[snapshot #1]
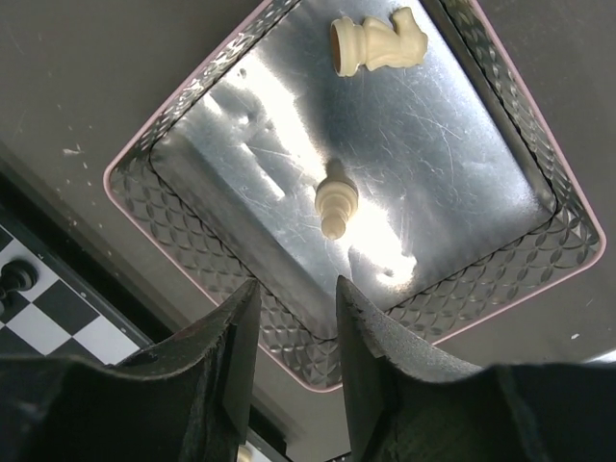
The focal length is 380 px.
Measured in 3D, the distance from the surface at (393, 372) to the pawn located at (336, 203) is 14cm.
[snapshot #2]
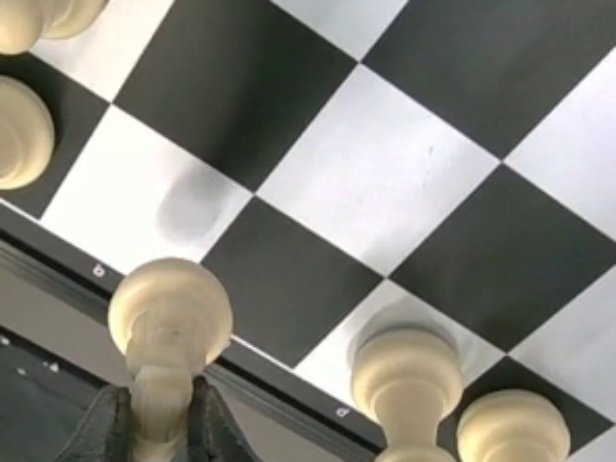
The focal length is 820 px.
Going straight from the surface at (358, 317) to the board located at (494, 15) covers 7cm.
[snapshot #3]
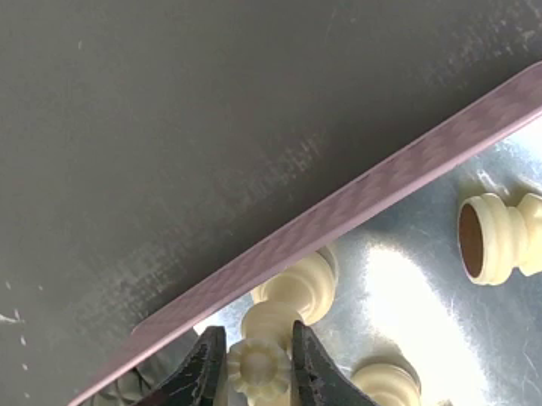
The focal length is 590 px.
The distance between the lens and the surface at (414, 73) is 17cm.
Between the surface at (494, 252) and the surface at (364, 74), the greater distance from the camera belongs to the surface at (364, 74).
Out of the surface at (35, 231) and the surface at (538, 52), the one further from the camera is the surface at (35, 231).
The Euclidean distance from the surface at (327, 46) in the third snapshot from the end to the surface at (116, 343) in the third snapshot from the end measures 24cm.
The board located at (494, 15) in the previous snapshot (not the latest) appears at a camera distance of 16cm.
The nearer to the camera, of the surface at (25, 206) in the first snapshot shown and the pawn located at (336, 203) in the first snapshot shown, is the pawn located at (336, 203) in the first snapshot shown.
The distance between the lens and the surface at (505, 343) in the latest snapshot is 18cm.
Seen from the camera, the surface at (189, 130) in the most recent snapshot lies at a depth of 19cm.
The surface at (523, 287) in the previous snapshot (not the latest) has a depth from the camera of 19cm.
